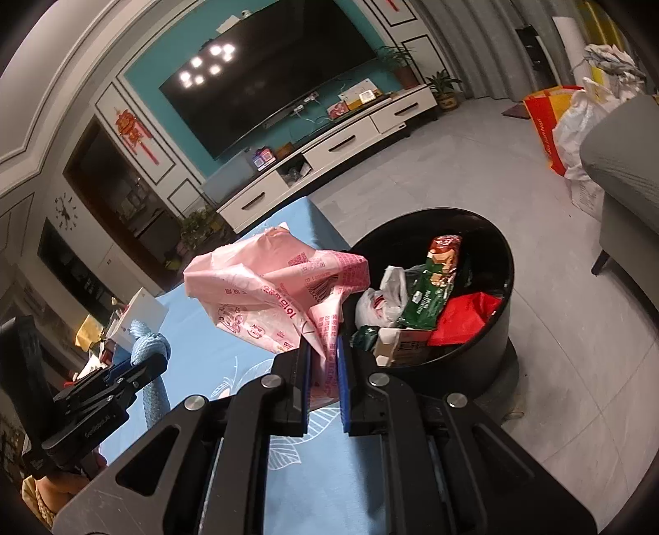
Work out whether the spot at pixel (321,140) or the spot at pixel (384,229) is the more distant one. The spot at pixel (321,140)
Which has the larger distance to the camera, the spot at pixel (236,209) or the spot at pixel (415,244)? The spot at pixel (236,209)
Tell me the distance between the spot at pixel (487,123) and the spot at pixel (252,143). ~189 cm
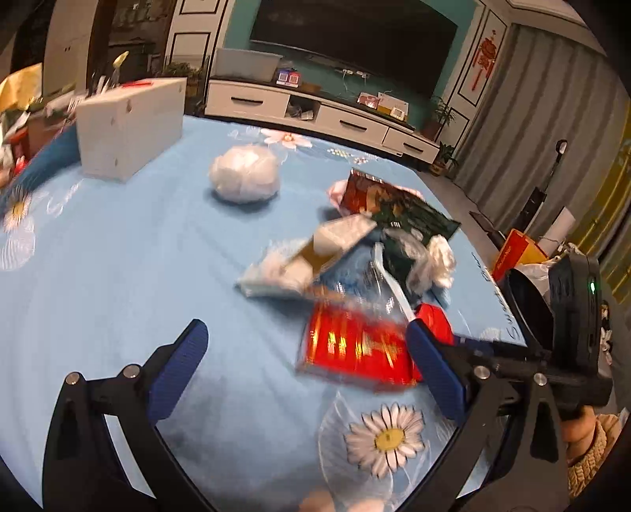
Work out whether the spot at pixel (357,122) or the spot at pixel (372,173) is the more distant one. The spot at pixel (357,122)
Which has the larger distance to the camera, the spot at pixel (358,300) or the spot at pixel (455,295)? The spot at pixel (455,295)
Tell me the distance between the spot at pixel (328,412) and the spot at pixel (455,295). ~23 cm
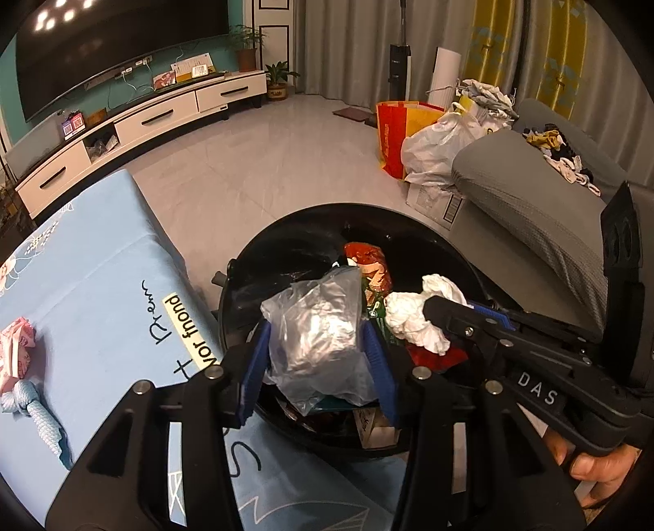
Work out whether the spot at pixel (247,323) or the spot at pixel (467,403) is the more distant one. The spot at pixel (247,323)
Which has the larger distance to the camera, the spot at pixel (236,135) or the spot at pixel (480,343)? The spot at pixel (236,135)
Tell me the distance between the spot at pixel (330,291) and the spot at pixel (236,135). ~161 cm
